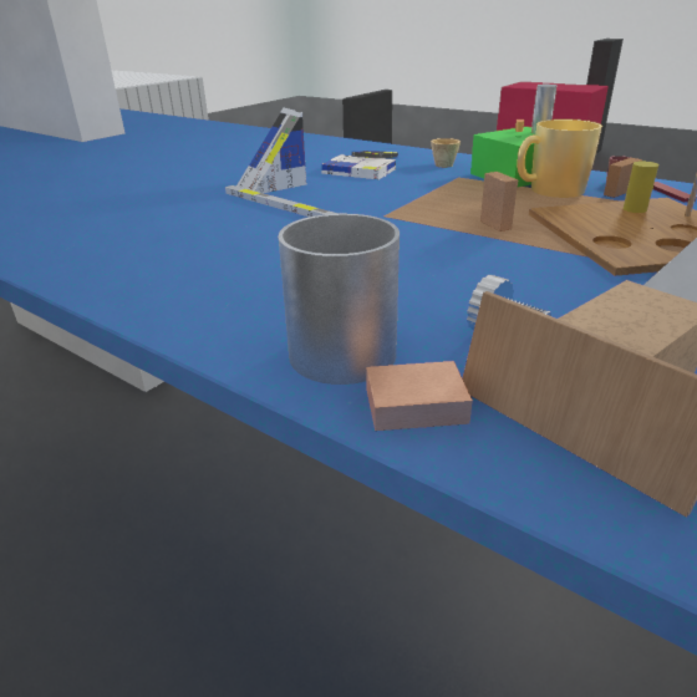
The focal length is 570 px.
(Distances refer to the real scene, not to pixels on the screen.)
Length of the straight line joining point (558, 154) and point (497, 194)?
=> Roughly 6.3 inches
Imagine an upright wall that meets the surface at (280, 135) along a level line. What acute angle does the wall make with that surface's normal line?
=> Roughly 49°
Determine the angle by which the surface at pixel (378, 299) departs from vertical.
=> Roughly 0°
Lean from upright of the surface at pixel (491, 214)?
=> Roughly 0°
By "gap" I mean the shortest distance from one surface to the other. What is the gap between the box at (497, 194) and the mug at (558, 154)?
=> Roughly 4.6 inches
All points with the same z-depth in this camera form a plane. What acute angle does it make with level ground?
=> Roughly 59°
